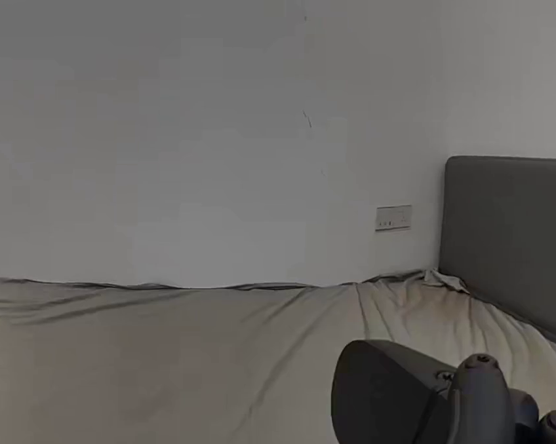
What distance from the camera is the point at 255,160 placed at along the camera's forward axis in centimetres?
138.0

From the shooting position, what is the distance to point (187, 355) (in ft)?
3.093

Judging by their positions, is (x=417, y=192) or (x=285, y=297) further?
(x=417, y=192)

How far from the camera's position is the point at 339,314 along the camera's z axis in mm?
1265

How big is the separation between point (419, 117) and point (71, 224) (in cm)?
148.4

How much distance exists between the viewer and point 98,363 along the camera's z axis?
0.833m

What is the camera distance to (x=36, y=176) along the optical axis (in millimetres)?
1184

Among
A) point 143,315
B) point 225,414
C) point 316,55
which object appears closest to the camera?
point 225,414

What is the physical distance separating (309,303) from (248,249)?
310 millimetres

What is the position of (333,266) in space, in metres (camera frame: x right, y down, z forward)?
(0.231, 0.183, 1.548)

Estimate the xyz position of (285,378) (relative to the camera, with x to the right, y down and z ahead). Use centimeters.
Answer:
(4.0, 37.8, 88.6)

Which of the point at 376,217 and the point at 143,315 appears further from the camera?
the point at 376,217

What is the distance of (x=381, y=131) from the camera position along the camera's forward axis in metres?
1.486

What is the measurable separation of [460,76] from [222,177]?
1097mm

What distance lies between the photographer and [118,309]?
115.2 cm

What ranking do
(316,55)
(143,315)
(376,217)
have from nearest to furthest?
(143,315) < (316,55) < (376,217)

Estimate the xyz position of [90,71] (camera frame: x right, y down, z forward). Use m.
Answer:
(-0.666, -0.555, 1.161)

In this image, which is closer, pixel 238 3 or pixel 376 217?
pixel 238 3

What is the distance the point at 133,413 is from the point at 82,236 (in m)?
0.828

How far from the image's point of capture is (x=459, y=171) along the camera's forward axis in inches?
57.81

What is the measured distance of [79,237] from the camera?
4.180 ft

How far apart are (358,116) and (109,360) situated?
1217 mm

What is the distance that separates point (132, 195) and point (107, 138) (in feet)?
0.765
